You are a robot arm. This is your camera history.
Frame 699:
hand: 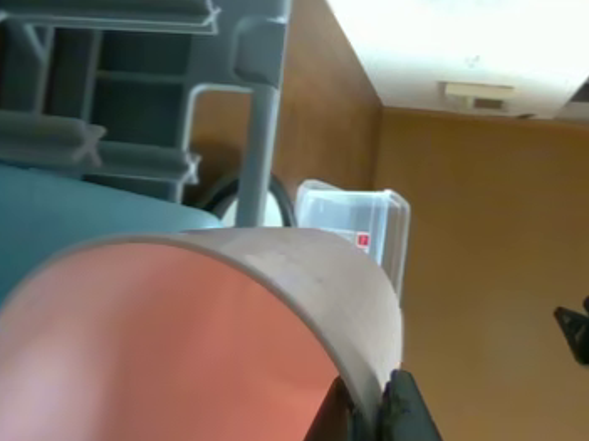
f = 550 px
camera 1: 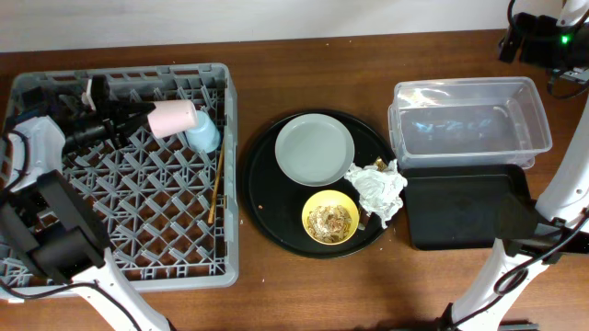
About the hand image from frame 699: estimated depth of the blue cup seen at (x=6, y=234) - 0.175 metres.
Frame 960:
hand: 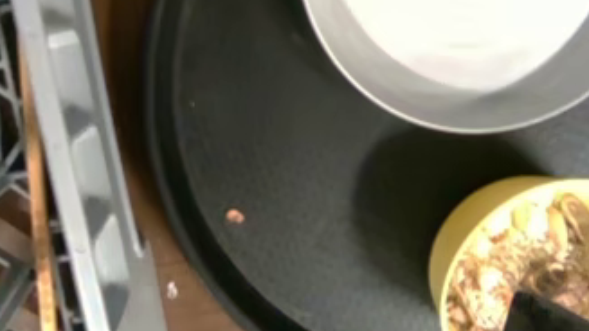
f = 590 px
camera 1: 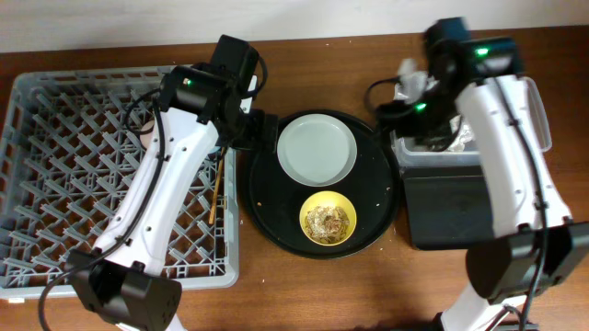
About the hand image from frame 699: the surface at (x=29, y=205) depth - 0.183 metres.
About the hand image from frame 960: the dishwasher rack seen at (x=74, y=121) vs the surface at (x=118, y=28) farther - The surface at (x=118, y=28).
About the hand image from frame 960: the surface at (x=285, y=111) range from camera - 0.304 metres.
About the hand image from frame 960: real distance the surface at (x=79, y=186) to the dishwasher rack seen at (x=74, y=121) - 0.025 metres.
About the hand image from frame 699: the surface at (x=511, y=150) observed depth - 1.113 metres.
